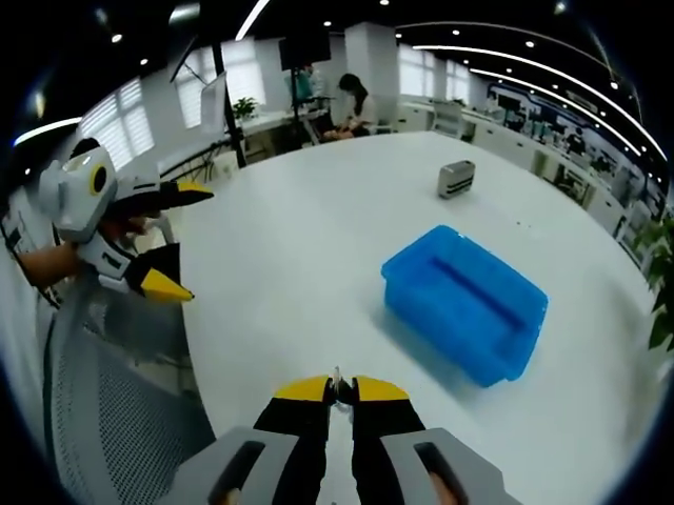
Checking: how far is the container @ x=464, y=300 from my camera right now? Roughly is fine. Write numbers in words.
two hundred thirty-seven millimetres

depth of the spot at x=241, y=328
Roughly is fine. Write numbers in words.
two hundred thirty-one millimetres

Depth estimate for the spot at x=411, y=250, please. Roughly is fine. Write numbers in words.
two hundred thirty-two millimetres

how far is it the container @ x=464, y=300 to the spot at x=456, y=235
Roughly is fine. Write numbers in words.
eighty millimetres

